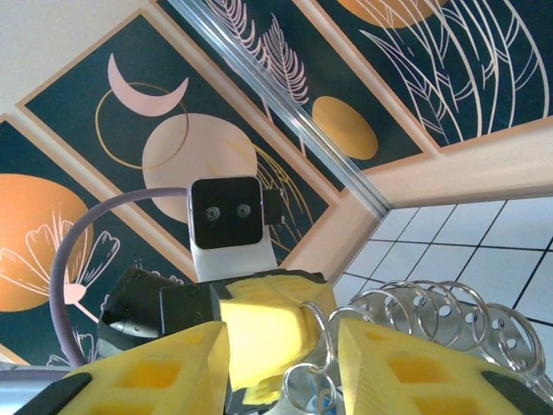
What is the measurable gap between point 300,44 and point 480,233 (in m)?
0.46

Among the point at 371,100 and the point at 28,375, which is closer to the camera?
the point at 28,375

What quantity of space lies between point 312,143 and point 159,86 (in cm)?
37.1

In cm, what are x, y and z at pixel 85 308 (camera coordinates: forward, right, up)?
(67.6, -38.0, -19.4)

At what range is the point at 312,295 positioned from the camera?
0.14 meters

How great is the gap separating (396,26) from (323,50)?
161 millimetres

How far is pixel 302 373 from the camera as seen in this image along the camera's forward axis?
0.13 meters

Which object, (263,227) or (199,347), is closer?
(199,347)

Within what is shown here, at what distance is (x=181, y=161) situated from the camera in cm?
75.0

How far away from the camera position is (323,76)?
0.67m

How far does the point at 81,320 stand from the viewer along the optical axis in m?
0.67

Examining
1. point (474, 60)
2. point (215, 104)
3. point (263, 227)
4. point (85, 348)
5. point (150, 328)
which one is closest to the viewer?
point (263, 227)

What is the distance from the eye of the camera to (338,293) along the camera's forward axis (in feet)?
2.42

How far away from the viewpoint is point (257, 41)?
0.72m

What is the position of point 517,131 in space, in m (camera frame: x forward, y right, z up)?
(0.477, 0.340, 0.112)

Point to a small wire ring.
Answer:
[307,390]

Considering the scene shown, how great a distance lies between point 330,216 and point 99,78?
599 millimetres

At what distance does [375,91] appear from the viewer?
0.60 m
